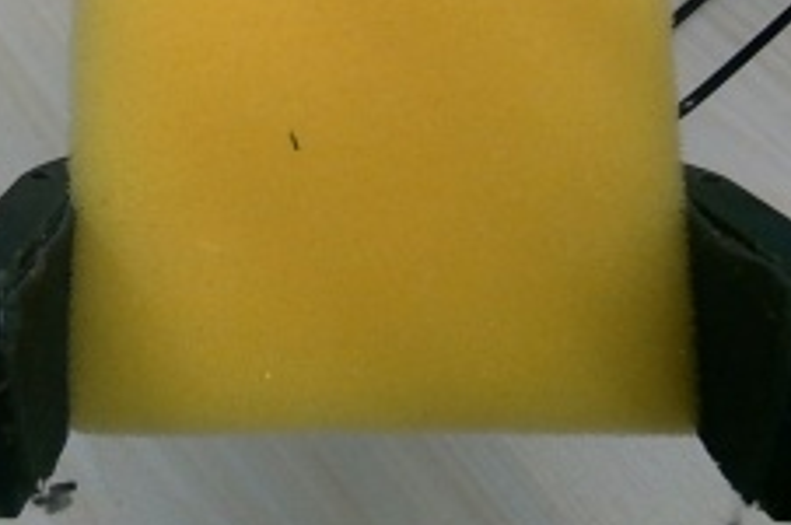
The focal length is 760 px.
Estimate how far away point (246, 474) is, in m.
0.203
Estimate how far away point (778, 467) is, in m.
0.071
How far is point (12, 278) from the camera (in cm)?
7.0
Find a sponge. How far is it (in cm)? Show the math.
Position in the image: (379, 250)
Opposite edges: (75, 84), (670, 84)
Size in pixels = 670 − 75 = 595 px
Actual size ≈ 6.7 cm
Distance = focal length × actual size ÷ size in pixels = 760 × 6.7 ÷ 595 = 8.6 cm
